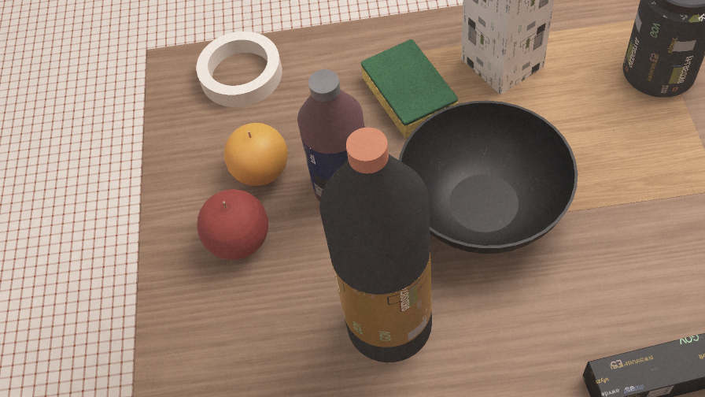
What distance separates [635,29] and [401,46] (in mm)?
271

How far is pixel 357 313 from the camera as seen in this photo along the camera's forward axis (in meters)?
0.761

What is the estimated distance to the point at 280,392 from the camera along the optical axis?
2.739 ft

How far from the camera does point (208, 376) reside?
851mm

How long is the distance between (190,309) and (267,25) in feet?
4.609

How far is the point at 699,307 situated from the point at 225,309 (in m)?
0.486

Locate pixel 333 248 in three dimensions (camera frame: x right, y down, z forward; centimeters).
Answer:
(-1.6, 4.1, 68.1)

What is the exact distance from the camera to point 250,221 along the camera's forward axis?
2.871ft

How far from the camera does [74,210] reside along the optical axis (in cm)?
191.7

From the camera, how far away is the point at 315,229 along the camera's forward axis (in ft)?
3.062

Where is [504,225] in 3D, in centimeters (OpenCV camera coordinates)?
(16.5, 2.9, 90.9)

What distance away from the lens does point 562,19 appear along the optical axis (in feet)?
3.506

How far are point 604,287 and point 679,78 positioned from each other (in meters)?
0.269

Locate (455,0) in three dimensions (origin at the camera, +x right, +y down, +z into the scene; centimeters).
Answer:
(26.8, -51.2, 216.6)

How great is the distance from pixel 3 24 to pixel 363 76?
1595 mm

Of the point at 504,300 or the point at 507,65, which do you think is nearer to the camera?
the point at 504,300

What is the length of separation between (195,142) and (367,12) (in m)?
1.249

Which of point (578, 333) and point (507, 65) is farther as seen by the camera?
point (507, 65)

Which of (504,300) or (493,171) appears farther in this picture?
(493,171)

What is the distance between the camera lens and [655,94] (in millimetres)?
979

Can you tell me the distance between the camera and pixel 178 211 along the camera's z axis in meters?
0.963
